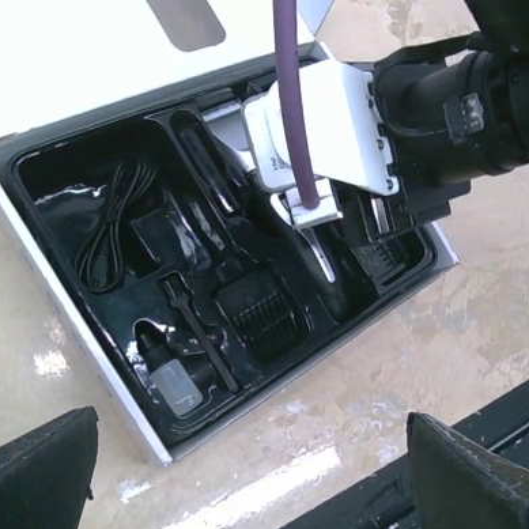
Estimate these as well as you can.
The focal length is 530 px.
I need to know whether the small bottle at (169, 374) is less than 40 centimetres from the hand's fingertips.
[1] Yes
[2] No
[1]
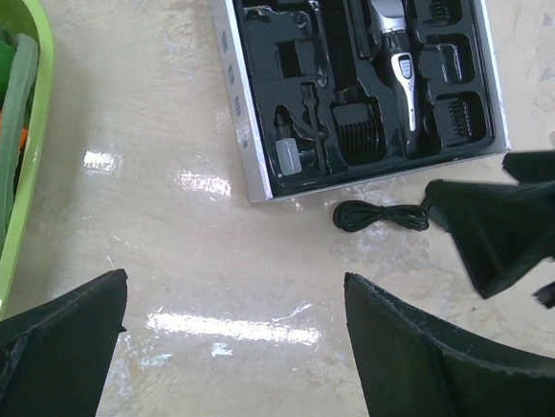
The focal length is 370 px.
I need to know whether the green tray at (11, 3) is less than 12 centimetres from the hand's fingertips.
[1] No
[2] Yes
[1]
